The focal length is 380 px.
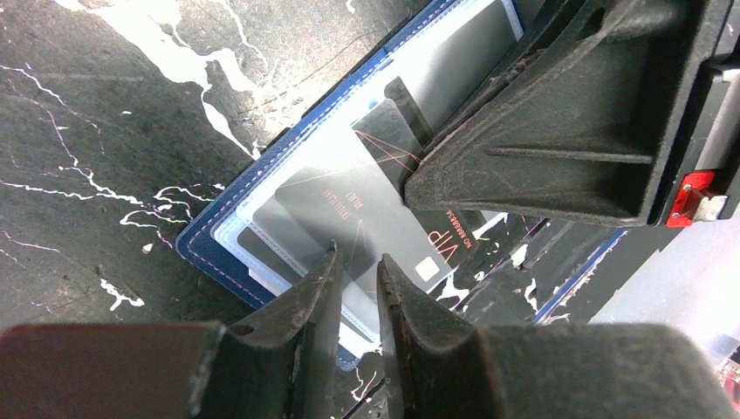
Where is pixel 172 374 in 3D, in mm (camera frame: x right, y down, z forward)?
(-16, 13, 31)

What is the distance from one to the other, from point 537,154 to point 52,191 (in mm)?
151

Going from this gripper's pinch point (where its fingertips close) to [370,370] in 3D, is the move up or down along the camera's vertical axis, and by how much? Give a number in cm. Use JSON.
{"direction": "down", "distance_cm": 6.5}

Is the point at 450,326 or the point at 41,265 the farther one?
the point at 41,265

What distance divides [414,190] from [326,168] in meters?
0.035

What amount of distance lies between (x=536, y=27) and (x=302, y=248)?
115 mm

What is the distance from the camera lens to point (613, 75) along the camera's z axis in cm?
11.3

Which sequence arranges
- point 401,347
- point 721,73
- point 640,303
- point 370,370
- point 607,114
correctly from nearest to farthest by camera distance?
point 401,347, point 721,73, point 607,114, point 370,370, point 640,303

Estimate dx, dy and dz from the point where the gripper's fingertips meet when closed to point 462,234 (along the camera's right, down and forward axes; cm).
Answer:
(4.9, -0.8, 2.7)

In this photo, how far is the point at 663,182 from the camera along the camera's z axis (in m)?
0.114

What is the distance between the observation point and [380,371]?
0.202 metres

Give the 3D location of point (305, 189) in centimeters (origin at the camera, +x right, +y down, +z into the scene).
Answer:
(-2.1, -0.8, 13.6)

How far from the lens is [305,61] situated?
12.7cm

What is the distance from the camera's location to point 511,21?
14.7cm

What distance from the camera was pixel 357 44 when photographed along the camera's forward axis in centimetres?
13.3

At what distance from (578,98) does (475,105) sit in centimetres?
3.4

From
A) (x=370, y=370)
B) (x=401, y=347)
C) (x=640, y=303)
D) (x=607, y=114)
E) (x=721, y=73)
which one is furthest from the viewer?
(x=640, y=303)

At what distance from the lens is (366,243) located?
0.154 metres

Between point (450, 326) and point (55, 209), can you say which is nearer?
point (450, 326)

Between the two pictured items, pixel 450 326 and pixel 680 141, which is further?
pixel 680 141

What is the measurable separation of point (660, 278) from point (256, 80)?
366mm

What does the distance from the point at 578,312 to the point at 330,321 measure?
23.9 cm

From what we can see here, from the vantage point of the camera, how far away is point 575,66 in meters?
0.113

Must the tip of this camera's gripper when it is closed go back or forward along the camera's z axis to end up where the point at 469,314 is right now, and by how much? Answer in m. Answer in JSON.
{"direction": "forward", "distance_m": 0.074}

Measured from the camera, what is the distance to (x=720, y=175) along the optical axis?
108mm

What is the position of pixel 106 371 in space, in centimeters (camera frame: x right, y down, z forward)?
(-2.1, 1.3, 3.1)

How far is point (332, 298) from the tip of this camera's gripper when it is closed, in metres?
0.034
